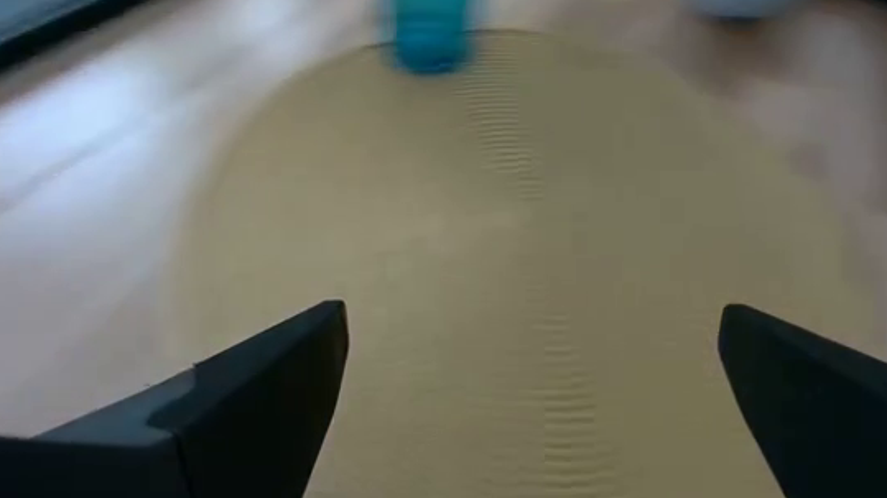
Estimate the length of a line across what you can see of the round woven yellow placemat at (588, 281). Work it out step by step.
True size ≈ 36.1 cm
Edges: (180, 281), (853, 281)
Apparent size = 853 - 180 = 673 px
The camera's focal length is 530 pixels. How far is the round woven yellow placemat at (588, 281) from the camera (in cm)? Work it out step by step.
Distance = focal length * true size / apparent size = 530 * 36.1 / 673 = 28.4 cm
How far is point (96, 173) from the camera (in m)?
0.292
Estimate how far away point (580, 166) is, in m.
0.332
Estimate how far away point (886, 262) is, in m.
0.316
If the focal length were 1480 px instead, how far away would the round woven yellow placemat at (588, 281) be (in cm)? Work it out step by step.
Distance = focal length * true size / apparent size = 1480 * 36.1 / 673 = 79.4 cm
